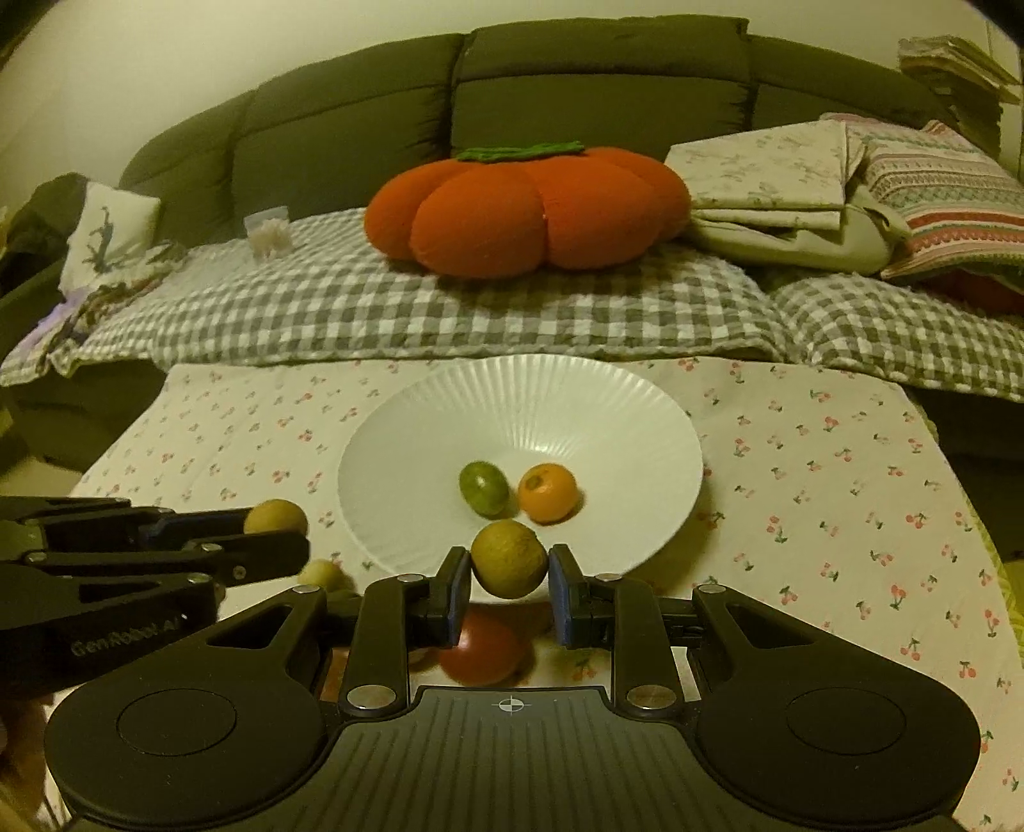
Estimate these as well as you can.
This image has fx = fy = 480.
* **the green fruit near [484, 488] width across:** 0.034 metres
* **Euclidean distance the white plate near [615, 410] to the green fruit near [484, 488]:** 0.105 metres
* **the green fruit near [484, 488] z-depth:** 0.269 metres
* **measured depth of the white plate near [615, 410]:** 0.311 metres
